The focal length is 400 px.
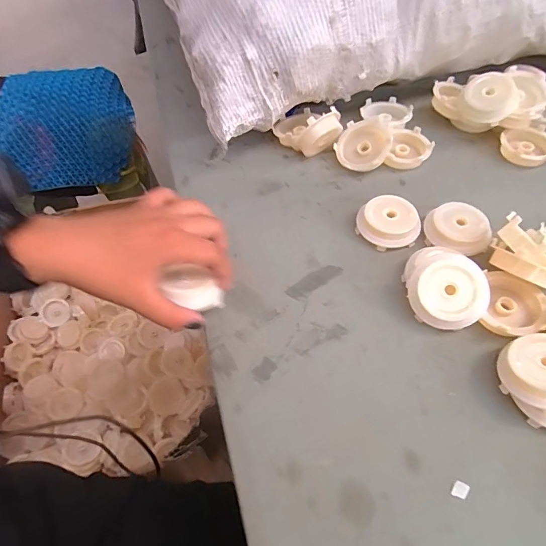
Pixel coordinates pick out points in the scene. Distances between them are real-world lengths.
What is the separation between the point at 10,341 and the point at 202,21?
2.342 ft

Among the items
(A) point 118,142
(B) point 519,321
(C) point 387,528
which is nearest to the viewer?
(C) point 387,528

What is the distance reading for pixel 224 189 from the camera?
0.426 m

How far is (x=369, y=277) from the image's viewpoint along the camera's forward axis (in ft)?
1.158

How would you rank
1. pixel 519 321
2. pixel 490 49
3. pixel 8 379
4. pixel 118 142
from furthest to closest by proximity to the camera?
pixel 118 142, pixel 8 379, pixel 490 49, pixel 519 321

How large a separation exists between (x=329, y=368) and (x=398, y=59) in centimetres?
33.9

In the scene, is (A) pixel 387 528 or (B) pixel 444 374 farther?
(B) pixel 444 374

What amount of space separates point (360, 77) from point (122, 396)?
61.7cm

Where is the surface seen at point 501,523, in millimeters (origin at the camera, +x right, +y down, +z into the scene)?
(141, 154, 246)

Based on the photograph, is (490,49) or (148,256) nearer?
(148,256)

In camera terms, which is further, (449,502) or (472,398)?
(472,398)

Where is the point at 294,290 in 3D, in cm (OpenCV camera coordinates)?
(1.9, 1.5, 34.6)

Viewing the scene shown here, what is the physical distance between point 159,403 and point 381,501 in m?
0.521

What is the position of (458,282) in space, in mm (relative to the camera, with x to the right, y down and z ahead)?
(143, 8, 308)

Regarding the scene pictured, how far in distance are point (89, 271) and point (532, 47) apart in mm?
559

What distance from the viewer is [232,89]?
38.4cm

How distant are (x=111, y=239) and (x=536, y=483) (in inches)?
12.77

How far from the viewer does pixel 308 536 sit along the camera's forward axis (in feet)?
0.795

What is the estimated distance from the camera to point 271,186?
42.3 centimetres

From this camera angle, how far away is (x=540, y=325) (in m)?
0.303

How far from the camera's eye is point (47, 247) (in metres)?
0.261

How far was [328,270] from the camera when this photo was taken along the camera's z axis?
1.175ft

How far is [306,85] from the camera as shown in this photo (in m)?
0.408
